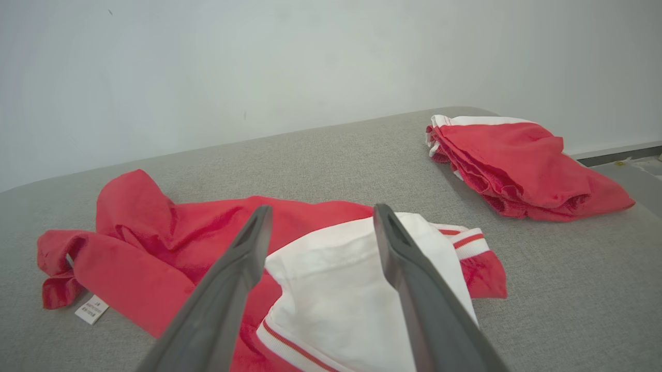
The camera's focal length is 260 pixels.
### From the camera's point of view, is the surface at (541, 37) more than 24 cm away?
yes

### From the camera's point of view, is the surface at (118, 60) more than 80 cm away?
no

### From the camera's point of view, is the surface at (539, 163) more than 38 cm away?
no

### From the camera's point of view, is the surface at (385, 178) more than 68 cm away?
no

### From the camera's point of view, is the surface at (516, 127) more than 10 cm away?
yes

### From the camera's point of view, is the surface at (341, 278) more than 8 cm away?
yes

